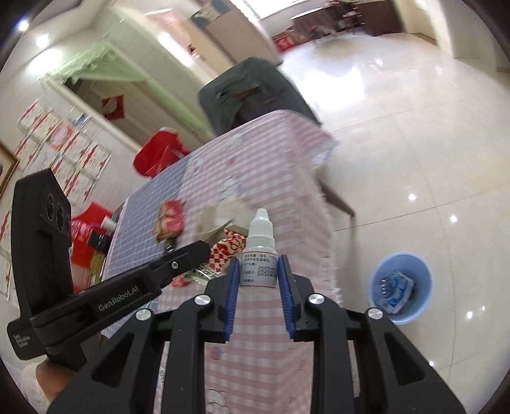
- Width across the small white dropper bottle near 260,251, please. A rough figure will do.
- Approximately 0.02 metres.
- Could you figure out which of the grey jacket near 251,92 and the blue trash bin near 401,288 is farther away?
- My answer is the grey jacket.
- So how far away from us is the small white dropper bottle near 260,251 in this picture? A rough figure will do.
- Somewhere near 0.12 metres.
